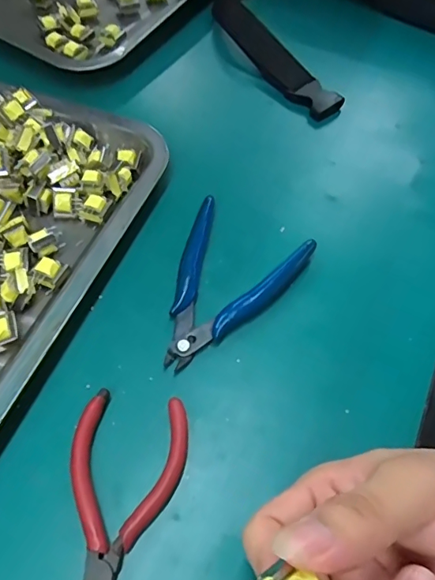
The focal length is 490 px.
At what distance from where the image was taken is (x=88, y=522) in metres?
0.229

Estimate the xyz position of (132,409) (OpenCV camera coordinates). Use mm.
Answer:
(-47, 67, 270)

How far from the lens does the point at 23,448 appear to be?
0.252m

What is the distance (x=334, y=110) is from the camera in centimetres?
39.7

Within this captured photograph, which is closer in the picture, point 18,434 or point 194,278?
point 18,434

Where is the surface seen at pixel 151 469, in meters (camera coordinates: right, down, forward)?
(-0.035, 0.095, 0.256)

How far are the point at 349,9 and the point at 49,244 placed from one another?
375 mm

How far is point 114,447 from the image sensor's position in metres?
0.260

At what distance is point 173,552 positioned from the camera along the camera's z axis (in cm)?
23.1

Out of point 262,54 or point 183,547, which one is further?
point 262,54

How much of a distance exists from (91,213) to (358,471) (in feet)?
0.742

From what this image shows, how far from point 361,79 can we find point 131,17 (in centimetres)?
22.7

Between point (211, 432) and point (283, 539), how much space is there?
0.365ft

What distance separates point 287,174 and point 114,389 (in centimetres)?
22.7

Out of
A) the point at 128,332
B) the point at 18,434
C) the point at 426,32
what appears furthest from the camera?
the point at 426,32

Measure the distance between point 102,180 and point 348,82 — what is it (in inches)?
9.39

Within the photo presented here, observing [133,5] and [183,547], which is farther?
[133,5]

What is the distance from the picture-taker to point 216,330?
0.942 ft

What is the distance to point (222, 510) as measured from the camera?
0.240 metres

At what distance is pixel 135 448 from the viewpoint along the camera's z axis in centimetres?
26.2

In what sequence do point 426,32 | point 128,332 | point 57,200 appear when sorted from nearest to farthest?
1. point 128,332
2. point 57,200
3. point 426,32

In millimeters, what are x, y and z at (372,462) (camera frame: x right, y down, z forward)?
(65, 72, 202)

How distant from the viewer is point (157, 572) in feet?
0.746
